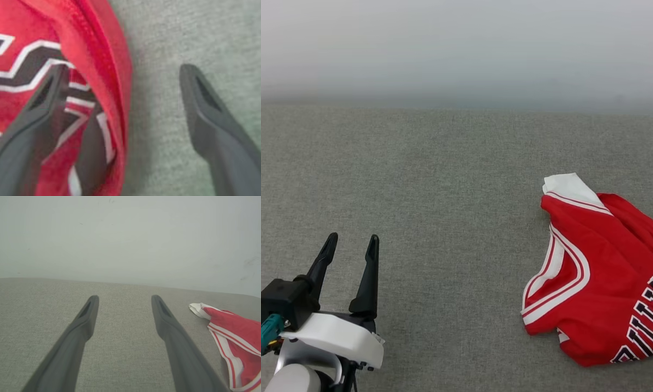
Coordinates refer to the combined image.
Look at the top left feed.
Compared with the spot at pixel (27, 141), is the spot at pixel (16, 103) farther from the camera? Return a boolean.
true
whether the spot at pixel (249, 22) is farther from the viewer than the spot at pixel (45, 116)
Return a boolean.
true
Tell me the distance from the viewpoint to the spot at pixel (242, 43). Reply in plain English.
Looking through the camera, the spot at pixel (242, 43) is about 11.0 centimeters away.
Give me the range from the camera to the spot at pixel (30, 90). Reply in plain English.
The depth of the spot at pixel (30, 90) is 10.7 centimeters.
